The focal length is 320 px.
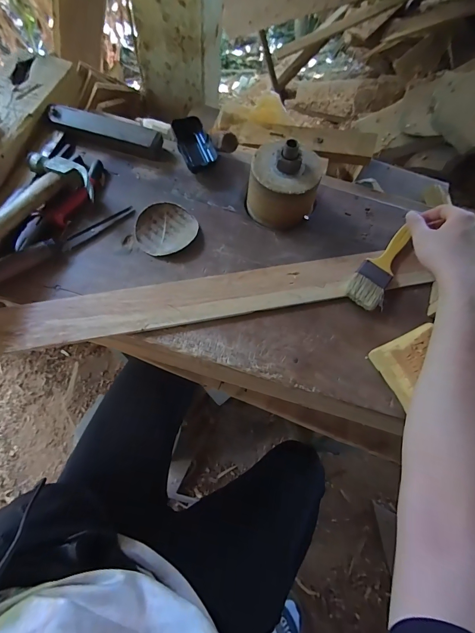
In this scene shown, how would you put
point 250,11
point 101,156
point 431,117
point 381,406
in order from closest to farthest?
point 381,406 < point 101,156 < point 431,117 < point 250,11

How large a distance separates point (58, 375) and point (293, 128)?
41.56 inches

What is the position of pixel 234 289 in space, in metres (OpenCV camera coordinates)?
(-0.004, -0.038, 0.444)

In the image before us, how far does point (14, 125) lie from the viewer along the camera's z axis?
0.49 meters

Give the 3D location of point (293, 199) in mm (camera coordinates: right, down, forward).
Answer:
(78, -163, 451)

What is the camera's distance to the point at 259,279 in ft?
1.48

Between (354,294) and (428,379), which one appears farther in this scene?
(354,294)

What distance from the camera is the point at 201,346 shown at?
1.379 ft

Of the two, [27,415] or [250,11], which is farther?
[250,11]

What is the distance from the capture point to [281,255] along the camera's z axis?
477 mm

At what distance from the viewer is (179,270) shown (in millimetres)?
457

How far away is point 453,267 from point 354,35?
2093mm

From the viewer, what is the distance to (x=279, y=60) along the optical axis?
1.96 metres

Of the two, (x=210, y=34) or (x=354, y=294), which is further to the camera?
(x=210, y=34)

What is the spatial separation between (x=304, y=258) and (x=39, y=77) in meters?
0.54

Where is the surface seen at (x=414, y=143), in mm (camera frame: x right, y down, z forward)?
(762, -745, 1388)

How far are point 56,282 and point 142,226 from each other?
0.465ft

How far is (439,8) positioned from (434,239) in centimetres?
208.4

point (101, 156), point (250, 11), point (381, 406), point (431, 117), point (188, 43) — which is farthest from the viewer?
point (250, 11)

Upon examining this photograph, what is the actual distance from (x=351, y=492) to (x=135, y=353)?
0.91 meters

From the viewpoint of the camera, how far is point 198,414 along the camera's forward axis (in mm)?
1087

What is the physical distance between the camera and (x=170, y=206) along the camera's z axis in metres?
0.49

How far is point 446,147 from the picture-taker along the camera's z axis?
1.36m
